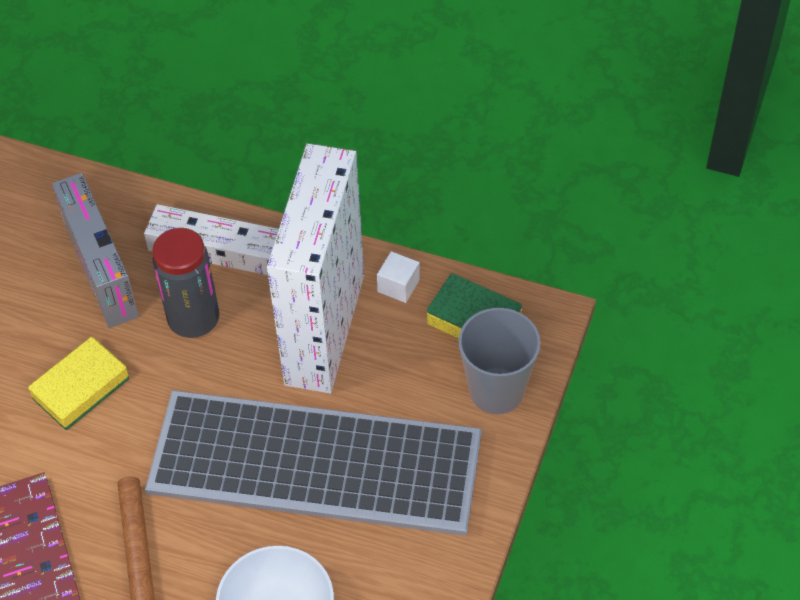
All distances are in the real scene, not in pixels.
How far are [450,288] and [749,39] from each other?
1079 mm

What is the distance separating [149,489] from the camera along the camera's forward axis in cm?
182.5

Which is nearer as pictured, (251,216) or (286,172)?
(251,216)

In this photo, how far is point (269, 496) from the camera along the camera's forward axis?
1.81 metres

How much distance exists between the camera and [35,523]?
5.908 ft

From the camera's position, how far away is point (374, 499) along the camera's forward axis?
1808mm

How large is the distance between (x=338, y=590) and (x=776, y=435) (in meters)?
1.22

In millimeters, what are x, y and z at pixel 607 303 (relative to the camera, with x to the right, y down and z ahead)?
(367, 6, 2922)

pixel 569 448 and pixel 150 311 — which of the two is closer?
pixel 150 311

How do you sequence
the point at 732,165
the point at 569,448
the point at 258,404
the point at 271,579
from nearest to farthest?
the point at 271,579, the point at 258,404, the point at 569,448, the point at 732,165

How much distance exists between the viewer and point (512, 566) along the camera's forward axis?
103.86 inches

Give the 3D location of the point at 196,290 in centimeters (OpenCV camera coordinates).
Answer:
(-23.1, -1.1, 187.4)

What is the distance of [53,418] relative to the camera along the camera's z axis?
74.42 inches

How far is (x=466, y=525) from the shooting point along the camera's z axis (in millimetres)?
1792

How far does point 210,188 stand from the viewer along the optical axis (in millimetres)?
3086

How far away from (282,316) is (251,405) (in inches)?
5.54

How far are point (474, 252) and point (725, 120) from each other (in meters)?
0.51
